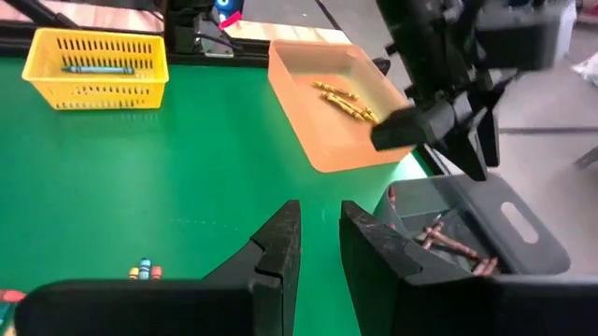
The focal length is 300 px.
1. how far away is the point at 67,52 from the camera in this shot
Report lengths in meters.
Approx. 0.412 meters
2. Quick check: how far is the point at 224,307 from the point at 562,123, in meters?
Approx. 3.553 meters
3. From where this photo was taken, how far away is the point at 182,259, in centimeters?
Approx. 30.7 centimeters
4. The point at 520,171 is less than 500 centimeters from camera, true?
Yes
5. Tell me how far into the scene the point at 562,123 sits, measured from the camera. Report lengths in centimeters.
Approx. 266.1 centimeters
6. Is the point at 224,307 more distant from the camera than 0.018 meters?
Yes
